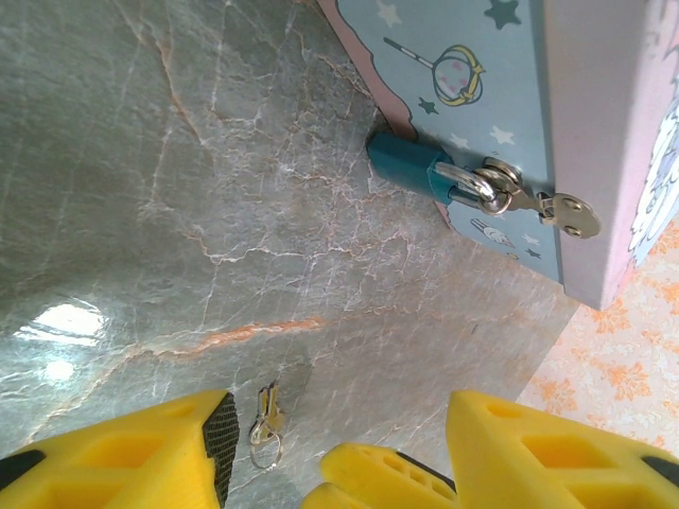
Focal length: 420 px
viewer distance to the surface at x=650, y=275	60.8 cm
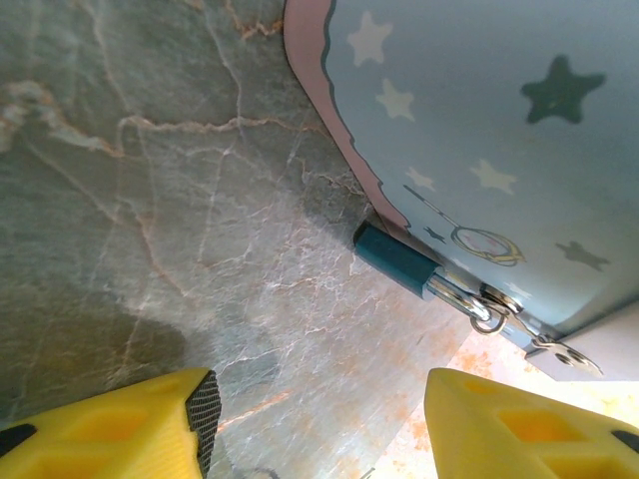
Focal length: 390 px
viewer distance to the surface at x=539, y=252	6.1 cm
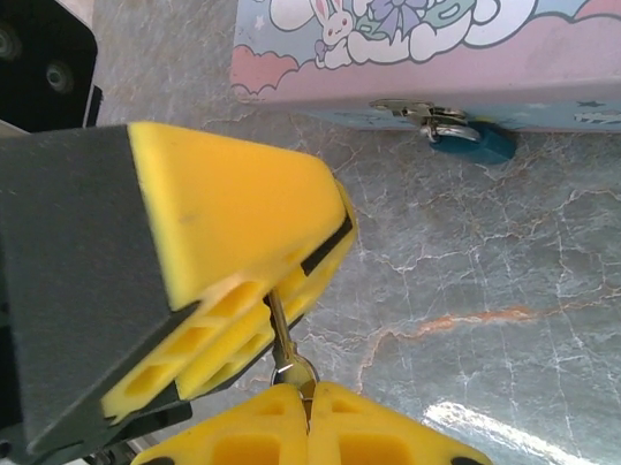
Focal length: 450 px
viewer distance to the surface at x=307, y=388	8.8 cm
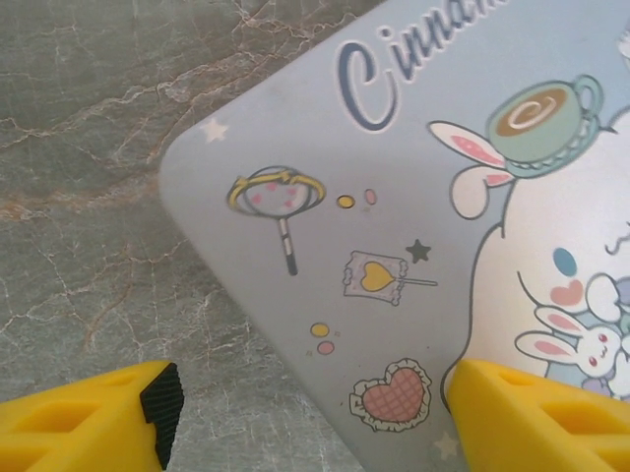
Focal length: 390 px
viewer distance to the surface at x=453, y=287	9.2 cm
